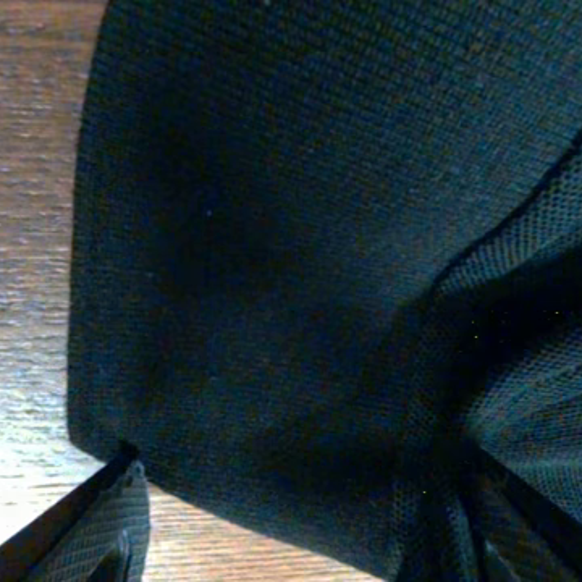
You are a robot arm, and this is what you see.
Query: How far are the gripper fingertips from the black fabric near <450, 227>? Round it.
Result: Roughly 5 cm.
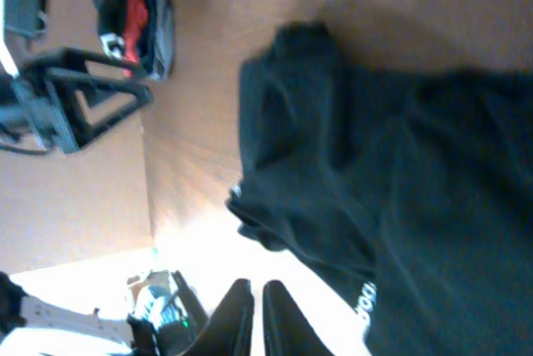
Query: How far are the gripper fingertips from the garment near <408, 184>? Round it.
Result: Roughly 9 cm.
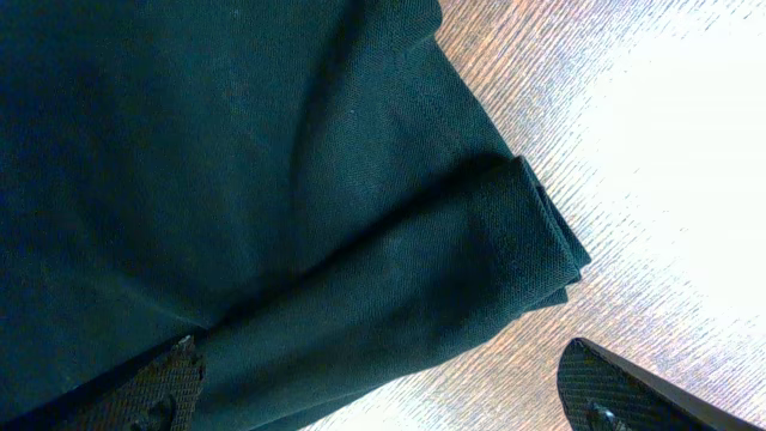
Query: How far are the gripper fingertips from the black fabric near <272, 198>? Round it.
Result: Roughly 11 cm.
